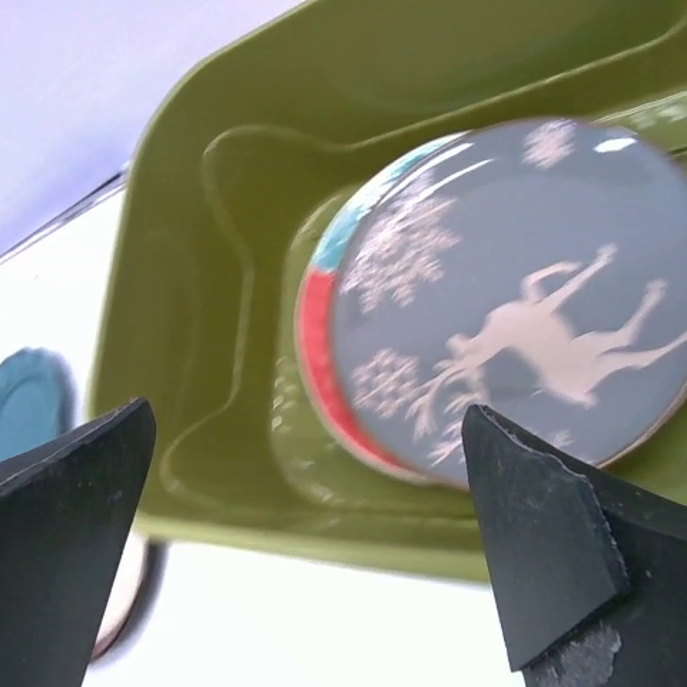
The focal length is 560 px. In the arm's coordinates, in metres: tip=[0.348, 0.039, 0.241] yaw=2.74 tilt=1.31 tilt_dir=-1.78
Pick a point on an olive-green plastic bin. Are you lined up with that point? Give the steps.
Olive-green plastic bin: at (262, 142)
Where the gripper would land if lowered straight down: (511, 484)
Offset right in the image ≈ -0.123 m
Offset up in the image ≈ 0.226 m
Image right, in the arm's axes = (cos(yaw), sin(yaw)) = (cos(2.74), sin(2.74)) = (-0.920, 0.391)
Image up, in the arm's axes = (-sin(yaw), cos(yaw)) = (-0.391, -0.920)
Move = offset right × image right + offset up × image up = -0.123 × (-0.920, 0.391) + 0.226 × (-0.391, -0.920) = (0.025, -0.256) m
New position = tip + move = (0.348, 0.039) + (0.025, -0.256) = (0.373, -0.217) m
Distance to move = √(0.025² + (-0.256)²) = 0.257 m
Lined up (within 0.02 m)? 0.257 ≥ 0.02, so no
